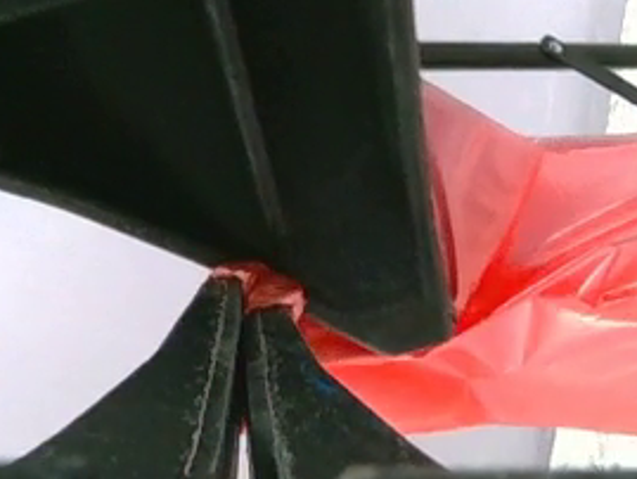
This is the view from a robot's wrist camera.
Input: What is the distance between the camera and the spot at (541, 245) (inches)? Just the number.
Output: 6.2
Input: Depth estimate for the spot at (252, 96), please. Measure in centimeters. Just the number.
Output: 12.6
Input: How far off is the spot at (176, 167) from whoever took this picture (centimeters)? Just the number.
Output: 13.2
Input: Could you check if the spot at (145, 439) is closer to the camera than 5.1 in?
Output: yes
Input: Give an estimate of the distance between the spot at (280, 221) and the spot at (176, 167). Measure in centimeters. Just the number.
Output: 1.9
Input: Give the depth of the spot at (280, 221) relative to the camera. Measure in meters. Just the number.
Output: 0.140
